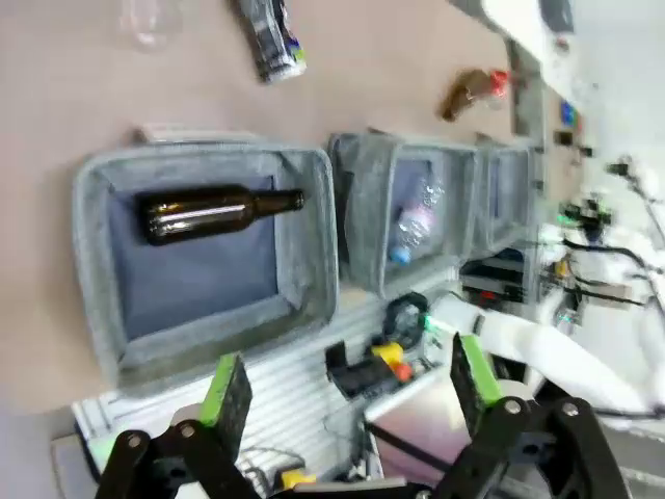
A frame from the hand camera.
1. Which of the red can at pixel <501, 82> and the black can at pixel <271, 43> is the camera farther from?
the red can
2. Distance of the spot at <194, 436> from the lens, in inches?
3.6 in
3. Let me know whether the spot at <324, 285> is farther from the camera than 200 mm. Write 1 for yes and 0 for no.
1
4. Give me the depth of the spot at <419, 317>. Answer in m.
0.990 m
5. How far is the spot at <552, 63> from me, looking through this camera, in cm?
155.3 cm
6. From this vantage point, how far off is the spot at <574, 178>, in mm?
2049 mm
